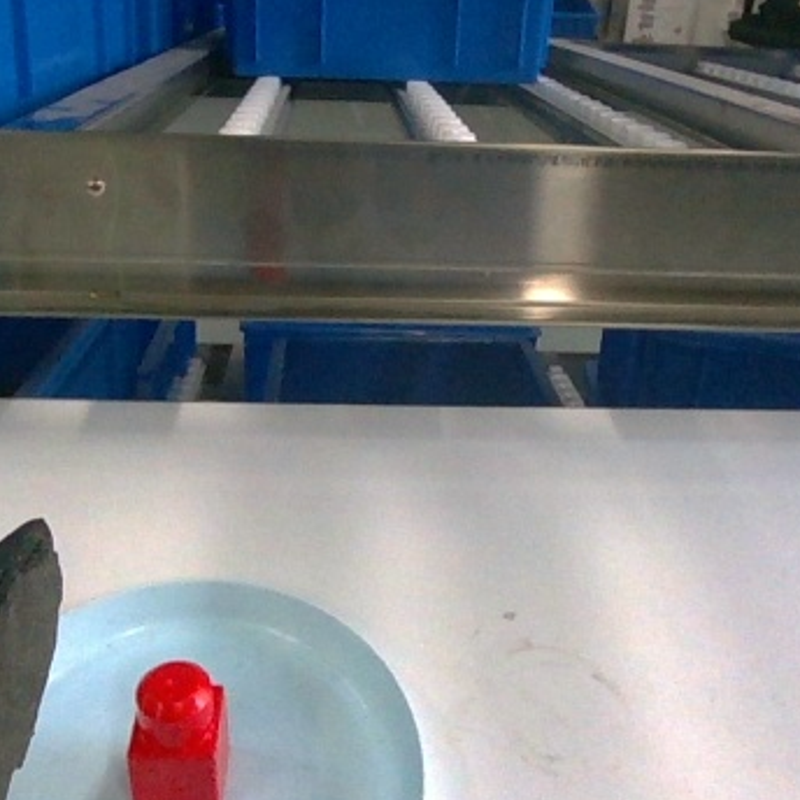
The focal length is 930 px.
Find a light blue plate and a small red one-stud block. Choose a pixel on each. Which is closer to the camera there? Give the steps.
Light blue plate: at (326, 745), depth ≈ 36.8 cm
Small red one-stud block: at (180, 733), depth ≈ 31.6 cm
Comparison: 31.6 < 36.8
Closer: small red one-stud block
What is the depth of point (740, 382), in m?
0.828
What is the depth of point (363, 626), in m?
0.427
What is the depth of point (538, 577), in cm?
46.0
